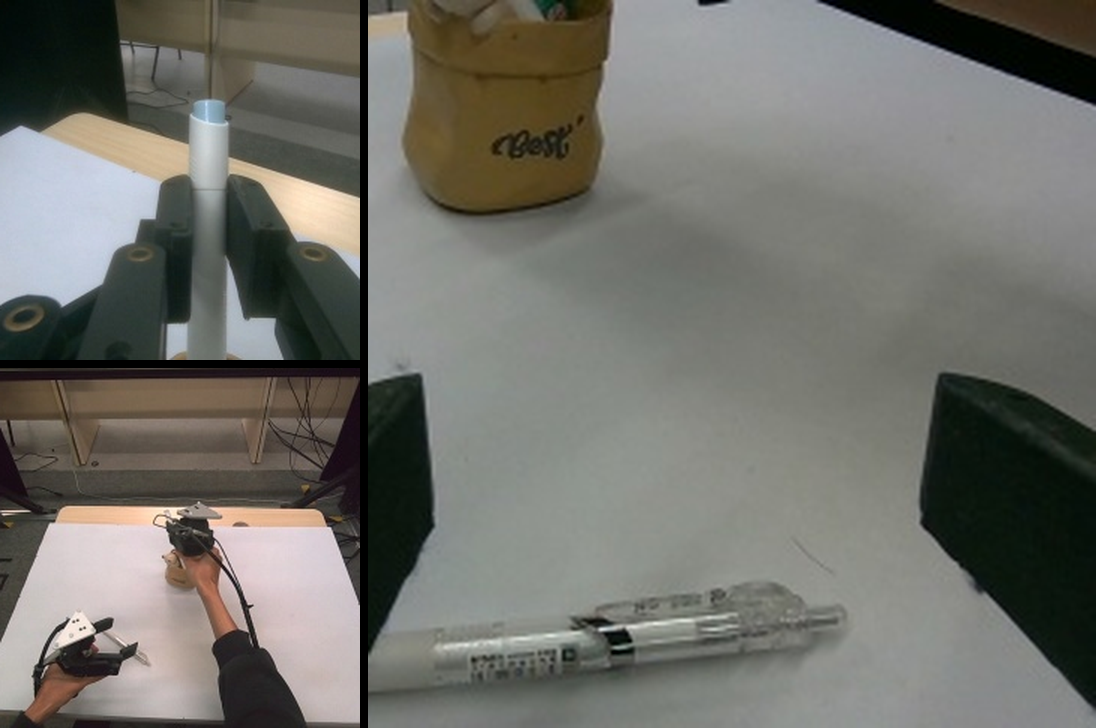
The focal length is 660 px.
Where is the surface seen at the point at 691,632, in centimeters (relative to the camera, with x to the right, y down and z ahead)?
(-1.0, 6.2, 15.2)

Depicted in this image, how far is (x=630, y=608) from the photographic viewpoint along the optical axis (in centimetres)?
15.3

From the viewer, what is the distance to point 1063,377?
269 millimetres

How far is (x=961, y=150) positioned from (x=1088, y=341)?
167 mm

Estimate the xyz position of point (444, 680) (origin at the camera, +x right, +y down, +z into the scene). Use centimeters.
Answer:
(-6.1, 6.8, 13.3)

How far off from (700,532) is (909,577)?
5.8 cm

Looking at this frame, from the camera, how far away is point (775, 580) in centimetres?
17.6

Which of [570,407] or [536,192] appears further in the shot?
[536,192]

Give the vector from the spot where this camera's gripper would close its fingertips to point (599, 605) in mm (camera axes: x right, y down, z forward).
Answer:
(-23, 51, 42)

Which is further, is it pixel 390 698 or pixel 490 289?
pixel 490 289

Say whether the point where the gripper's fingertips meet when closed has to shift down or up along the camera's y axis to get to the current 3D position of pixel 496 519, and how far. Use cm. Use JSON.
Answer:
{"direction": "down", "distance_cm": 3.4}

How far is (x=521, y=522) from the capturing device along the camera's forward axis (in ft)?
0.552

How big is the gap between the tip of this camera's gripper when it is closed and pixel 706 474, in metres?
0.086

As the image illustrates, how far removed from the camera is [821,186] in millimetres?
343

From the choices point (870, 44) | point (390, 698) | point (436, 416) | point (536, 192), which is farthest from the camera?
point (870, 44)

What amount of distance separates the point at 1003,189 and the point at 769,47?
0.685 feet

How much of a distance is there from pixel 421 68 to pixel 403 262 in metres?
0.073

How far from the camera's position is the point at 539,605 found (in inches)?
6.06

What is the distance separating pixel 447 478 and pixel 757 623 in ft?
0.296

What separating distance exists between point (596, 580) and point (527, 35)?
18.5cm

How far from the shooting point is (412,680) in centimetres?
13.1

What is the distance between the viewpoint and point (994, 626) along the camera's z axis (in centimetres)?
18.2

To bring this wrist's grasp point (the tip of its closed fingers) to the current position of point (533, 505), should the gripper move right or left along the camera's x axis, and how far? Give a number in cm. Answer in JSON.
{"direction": "left", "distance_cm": 4.5}

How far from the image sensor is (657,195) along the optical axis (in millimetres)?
305

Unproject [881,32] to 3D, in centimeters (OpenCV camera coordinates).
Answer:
(11.9, -27.1, 56.2)

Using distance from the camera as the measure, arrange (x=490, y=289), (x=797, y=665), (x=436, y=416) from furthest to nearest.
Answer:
(x=490, y=289)
(x=436, y=416)
(x=797, y=665)
